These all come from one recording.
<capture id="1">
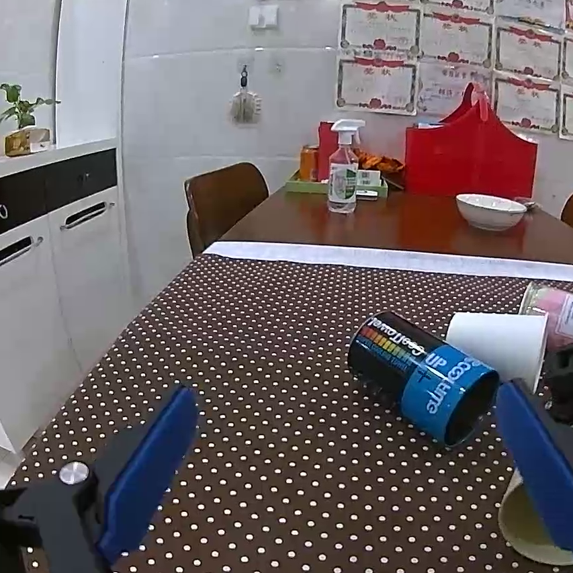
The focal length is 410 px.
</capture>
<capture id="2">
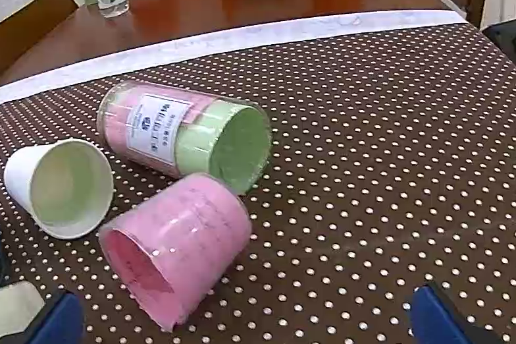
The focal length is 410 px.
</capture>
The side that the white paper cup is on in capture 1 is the right.
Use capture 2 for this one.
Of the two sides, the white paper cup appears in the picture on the left.
